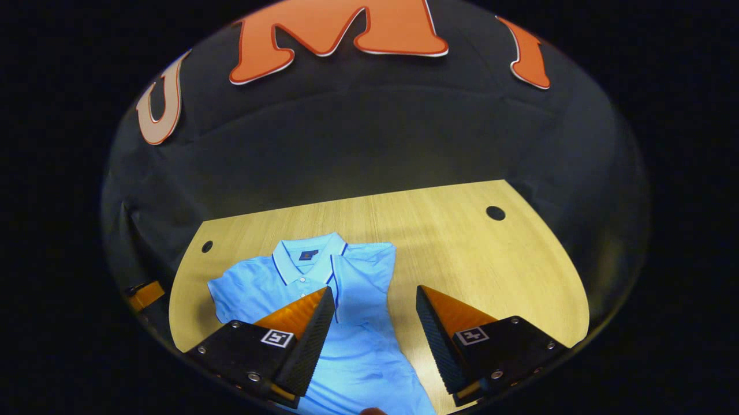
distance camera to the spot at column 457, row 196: 45 centimeters
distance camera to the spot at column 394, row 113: 28 centimeters
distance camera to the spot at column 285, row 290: 29 centimeters
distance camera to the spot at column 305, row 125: 29 centimeters
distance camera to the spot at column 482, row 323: 7 centimeters
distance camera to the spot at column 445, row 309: 10 centimeters
